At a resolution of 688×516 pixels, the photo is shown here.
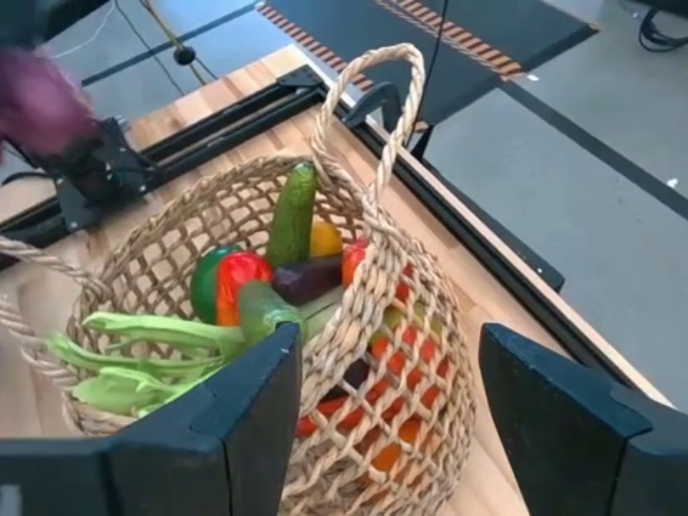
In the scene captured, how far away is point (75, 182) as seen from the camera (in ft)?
2.145

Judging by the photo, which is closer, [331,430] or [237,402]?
[237,402]

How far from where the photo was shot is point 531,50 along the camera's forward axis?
6.472 feet

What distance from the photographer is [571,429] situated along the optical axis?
70 millimetres

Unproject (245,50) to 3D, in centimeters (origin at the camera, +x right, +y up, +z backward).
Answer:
(-49.0, 103.4, -232.1)

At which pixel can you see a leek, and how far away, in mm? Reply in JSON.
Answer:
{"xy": [174, 331], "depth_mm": 329}

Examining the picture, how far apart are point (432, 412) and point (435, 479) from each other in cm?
6.2

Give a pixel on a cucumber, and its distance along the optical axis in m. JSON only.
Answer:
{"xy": [293, 212], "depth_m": 0.425}

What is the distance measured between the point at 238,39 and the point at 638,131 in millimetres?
1901

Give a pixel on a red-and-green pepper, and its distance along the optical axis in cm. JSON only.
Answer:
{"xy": [227, 284], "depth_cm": 42.5}

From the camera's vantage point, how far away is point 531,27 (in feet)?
6.784

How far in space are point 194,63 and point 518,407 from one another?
1.483 meters

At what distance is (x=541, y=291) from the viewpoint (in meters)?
0.495

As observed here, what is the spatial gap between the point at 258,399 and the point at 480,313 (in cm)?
47.4

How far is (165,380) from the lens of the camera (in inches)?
11.85

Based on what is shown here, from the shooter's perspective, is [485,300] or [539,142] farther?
[539,142]

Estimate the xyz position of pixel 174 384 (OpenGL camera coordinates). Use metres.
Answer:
(-0.106, -0.079, -0.290)

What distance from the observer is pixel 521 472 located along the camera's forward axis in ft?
0.283

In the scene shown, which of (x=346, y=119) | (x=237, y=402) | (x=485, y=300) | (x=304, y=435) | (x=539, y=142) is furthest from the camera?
(x=539, y=142)

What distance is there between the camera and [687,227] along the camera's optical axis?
1386mm
